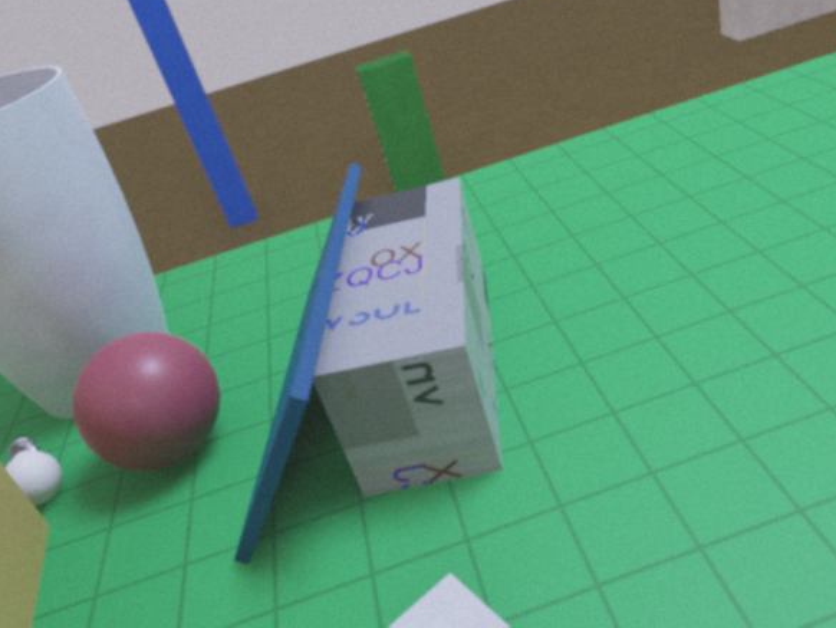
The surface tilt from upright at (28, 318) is 6°.
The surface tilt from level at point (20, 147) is 90°.
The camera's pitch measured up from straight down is 57°.
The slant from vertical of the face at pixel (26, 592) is 0°.
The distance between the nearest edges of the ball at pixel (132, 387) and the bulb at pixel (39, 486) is 2.1 cm.
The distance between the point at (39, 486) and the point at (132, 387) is 6.8 cm.
